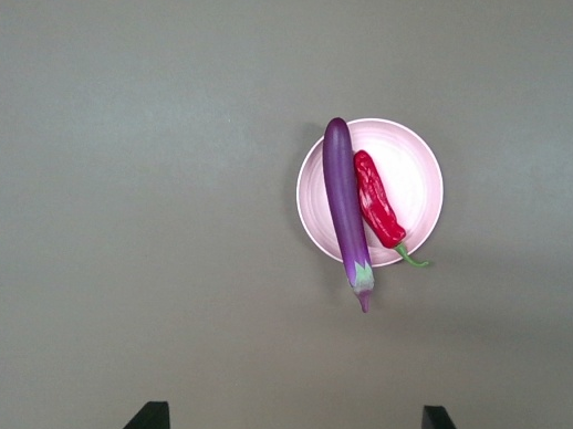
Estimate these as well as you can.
**Question:** Give me a length estimate for the eggplant. Round it.
**Answer:** Roughly 10 in.

**Question:** Before the grasp: does the eggplant fit within a 2.7 in grip aperture? (Y/N)
**Answer:** Y.

**Question:** Checking: how far is the pink plate from my camera right now? Round it.
**Answer:** Roughly 23 in.

